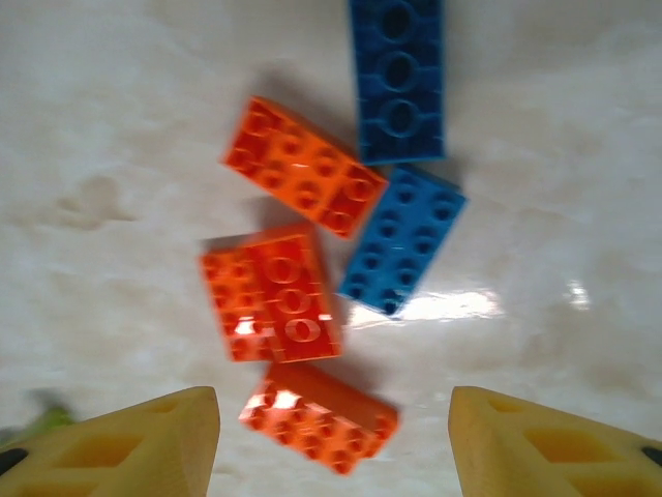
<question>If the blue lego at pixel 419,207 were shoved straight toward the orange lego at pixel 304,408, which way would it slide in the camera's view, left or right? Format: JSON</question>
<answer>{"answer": "left"}</answer>
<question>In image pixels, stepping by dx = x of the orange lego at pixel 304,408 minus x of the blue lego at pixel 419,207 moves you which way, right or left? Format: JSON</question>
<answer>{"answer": "left"}</answer>
